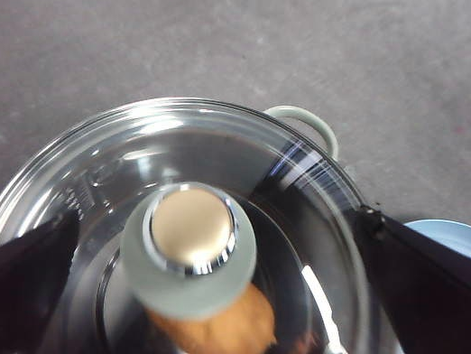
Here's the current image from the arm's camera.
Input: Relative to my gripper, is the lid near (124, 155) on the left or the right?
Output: left
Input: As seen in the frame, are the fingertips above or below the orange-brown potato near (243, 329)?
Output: above
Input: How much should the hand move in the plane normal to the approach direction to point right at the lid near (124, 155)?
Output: left: 6.8 centimeters; down: 4.5 centimeters
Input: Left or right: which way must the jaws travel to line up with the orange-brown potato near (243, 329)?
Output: right
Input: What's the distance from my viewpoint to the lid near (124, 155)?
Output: 29.8 centimeters
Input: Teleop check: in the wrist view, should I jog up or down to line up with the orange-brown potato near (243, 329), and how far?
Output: down: 13.5 centimeters
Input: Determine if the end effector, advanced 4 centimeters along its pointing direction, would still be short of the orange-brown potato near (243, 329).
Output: yes
